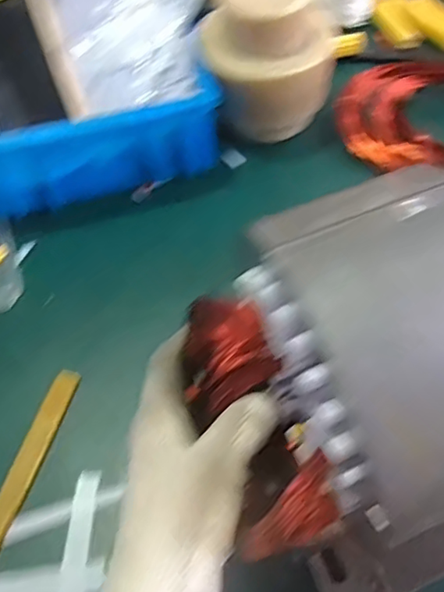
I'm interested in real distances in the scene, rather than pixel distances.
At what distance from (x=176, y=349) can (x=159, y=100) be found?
23.6 centimetres

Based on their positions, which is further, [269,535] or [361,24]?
[361,24]

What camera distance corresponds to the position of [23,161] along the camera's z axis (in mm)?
421

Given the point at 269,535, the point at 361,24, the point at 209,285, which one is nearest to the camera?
the point at 269,535

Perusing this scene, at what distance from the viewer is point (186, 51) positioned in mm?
450

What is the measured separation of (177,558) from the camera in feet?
0.81

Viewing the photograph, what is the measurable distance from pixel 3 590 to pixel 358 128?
1.374ft

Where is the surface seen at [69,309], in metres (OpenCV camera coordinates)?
(-0.119, 0.009, 0.454)

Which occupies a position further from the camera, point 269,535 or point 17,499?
point 17,499

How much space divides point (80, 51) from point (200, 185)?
14.7 cm

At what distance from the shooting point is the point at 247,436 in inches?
10.61

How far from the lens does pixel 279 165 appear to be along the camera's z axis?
0.51 meters

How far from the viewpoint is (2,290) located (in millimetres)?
442

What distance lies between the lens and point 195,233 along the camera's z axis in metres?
0.49

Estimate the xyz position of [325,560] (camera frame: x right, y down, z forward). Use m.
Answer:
(0.054, 0.136, 0.305)

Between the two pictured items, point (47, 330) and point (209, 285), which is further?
point (209, 285)

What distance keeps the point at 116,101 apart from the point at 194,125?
0.219ft

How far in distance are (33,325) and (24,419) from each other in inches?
2.69

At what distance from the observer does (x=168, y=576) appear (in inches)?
9.61

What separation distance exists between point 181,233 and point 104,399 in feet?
0.49

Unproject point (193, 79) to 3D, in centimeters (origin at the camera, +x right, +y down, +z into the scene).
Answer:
(-2.3, -17.4, 44.3)

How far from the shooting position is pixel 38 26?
46.5 cm

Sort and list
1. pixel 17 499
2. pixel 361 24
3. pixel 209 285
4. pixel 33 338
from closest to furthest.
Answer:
pixel 17 499 < pixel 33 338 < pixel 209 285 < pixel 361 24
